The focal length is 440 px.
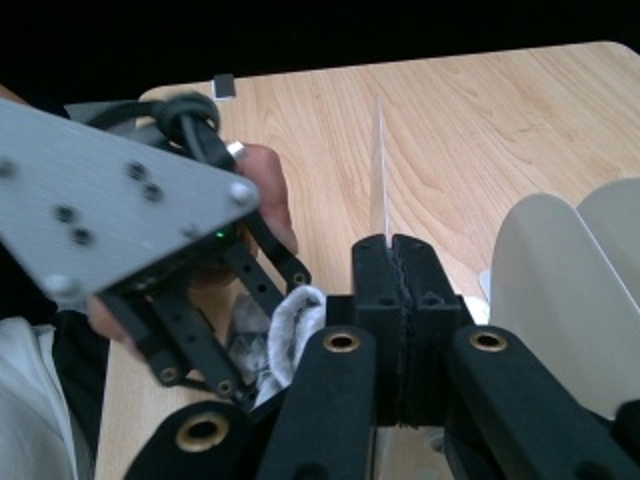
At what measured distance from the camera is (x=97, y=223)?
12.0cm

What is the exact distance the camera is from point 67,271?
0.388 feet

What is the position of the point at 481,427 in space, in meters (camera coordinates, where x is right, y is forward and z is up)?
(0.022, 0.058, -0.026)

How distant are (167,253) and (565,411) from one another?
10.4cm

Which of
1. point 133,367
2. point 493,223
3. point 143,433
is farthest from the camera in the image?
point 493,223

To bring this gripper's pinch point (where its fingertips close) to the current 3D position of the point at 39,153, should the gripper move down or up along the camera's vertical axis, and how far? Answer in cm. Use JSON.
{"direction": "up", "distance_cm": 2.9}

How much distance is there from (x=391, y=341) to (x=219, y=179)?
0.071 meters

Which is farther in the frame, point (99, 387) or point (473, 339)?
point (99, 387)

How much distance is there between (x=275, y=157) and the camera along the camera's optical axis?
19.9cm

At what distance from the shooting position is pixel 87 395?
308 mm

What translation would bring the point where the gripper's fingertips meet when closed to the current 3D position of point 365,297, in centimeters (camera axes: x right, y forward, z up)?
(-0.9, -3.1, -0.4)

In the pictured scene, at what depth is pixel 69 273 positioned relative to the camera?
4.66 inches

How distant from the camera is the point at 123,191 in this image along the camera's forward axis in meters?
0.120

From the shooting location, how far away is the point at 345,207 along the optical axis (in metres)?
0.354

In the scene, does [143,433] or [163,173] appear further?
[143,433]

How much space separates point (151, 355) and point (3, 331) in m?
0.244

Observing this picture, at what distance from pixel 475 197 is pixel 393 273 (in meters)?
0.294

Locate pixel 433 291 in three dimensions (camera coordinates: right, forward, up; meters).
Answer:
(0.022, 0.081, -0.010)

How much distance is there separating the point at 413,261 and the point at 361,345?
0.105ft

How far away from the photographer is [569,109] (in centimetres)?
43.8

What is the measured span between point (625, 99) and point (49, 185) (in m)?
0.542

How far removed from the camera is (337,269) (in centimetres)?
31.4

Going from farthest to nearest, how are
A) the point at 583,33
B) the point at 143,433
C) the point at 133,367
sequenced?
the point at 583,33
the point at 133,367
the point at 143,433

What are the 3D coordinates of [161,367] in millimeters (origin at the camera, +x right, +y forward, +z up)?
(-60, 170, -48)

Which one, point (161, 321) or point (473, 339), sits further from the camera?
point (161, 321)

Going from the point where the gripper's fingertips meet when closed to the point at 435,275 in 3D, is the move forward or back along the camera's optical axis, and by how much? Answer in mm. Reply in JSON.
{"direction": "back", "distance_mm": 24}

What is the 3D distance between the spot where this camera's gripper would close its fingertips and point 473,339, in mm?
45
